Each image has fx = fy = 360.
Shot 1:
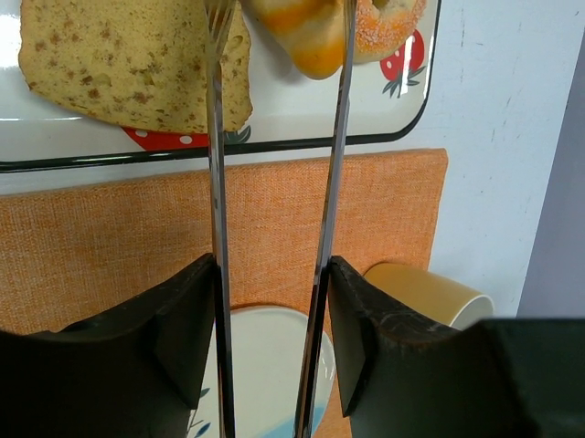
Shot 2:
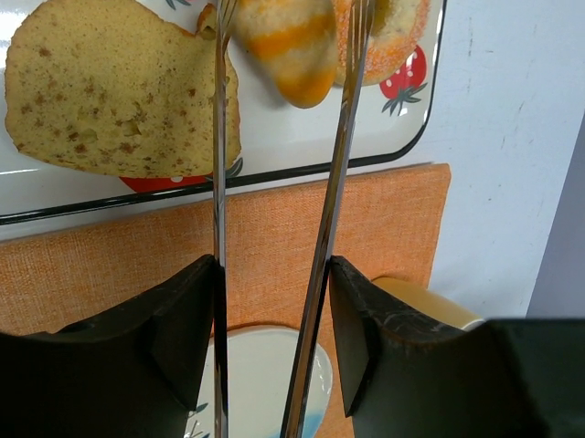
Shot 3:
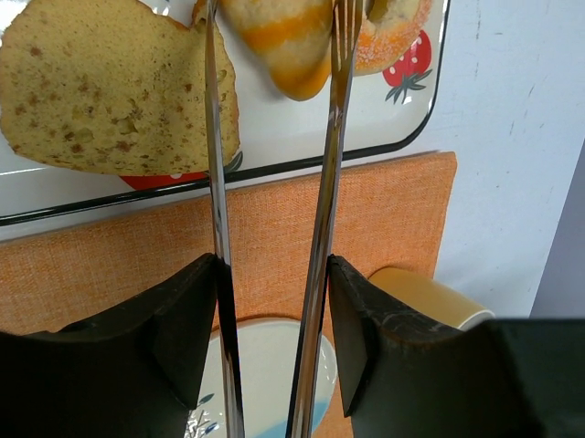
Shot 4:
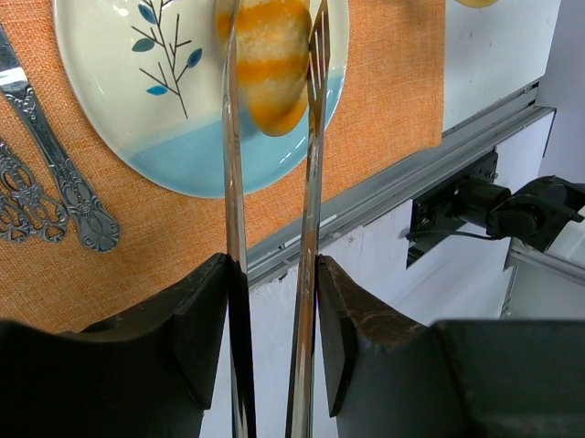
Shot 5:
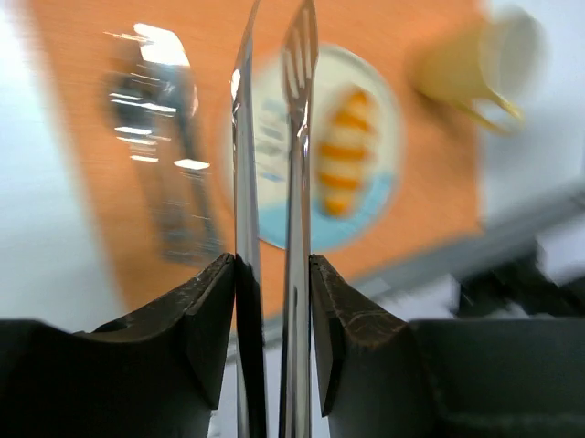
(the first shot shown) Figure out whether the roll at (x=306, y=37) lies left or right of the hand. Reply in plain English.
Hmm, right.
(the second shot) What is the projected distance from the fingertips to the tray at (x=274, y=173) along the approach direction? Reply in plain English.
Roughly 10.5 centimetres.
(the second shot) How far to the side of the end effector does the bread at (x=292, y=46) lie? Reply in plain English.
Roughly 0.8 centimetres right.
